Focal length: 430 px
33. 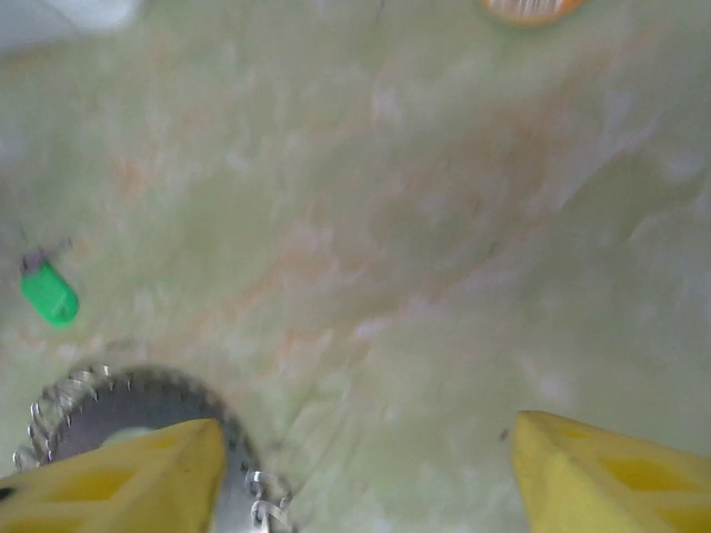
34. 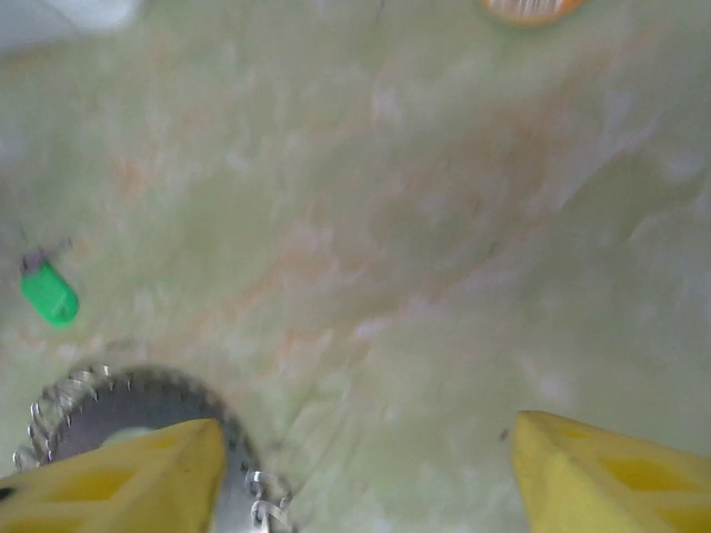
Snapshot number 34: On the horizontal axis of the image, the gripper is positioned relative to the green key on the right.
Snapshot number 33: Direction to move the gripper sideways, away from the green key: right.
